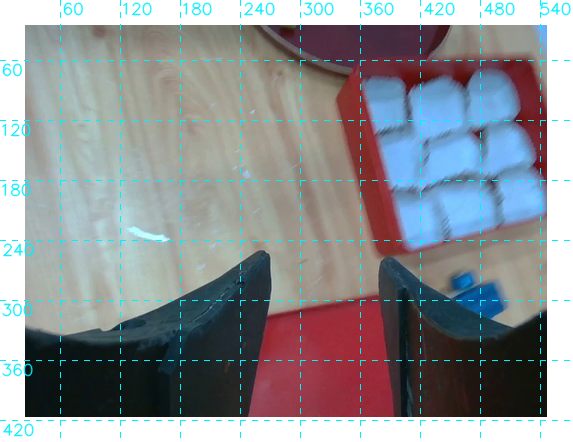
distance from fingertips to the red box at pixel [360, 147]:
24.0cm
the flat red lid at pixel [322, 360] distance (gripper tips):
22.9cm
